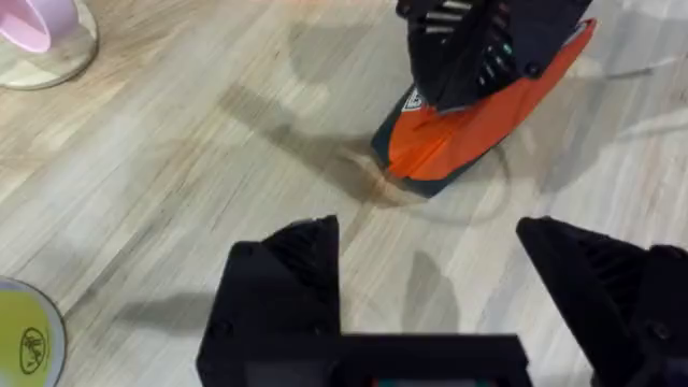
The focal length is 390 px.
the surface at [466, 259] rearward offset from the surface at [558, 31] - 0.163 metres
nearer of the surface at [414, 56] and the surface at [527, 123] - the surface at [414, 56]
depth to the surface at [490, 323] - 0.335 metres
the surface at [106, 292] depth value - 0.289 metres
